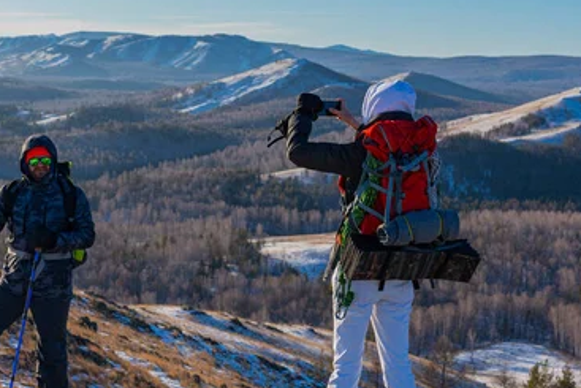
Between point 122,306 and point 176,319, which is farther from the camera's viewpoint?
point 176,319

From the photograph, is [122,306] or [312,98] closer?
[312,98]

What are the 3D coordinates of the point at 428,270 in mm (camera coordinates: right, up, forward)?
(1472, -814, 7804)

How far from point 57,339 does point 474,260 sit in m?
5.55

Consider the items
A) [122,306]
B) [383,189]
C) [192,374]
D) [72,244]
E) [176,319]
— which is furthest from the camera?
[176,319]

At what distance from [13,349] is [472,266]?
1243cm

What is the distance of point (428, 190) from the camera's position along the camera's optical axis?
26.1 ft

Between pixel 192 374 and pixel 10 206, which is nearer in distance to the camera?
pixel 10 206

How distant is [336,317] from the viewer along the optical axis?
26.4 ft

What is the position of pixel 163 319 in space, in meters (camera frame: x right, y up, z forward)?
(-8.56, -8.46, 49.05)

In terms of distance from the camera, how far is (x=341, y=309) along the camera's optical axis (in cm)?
790

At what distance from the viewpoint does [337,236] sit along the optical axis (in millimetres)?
8116

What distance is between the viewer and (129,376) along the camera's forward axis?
19.3m

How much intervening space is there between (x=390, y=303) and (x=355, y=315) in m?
0.43

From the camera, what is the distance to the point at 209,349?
132 feet

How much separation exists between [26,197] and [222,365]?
29.3 metres

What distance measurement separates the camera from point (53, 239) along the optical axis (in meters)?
9.10

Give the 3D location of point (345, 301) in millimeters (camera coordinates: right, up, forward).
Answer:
(597, -1162, 7852)

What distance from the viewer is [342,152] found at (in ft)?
25.6

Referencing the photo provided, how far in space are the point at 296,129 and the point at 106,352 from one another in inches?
633

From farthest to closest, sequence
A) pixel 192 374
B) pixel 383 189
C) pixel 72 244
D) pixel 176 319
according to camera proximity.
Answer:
pixel 176 319 → pixel 192 374 → pixel 72 244 → pixel 383 189

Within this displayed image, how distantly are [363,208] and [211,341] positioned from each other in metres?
37.5

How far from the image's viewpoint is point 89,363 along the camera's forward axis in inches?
735
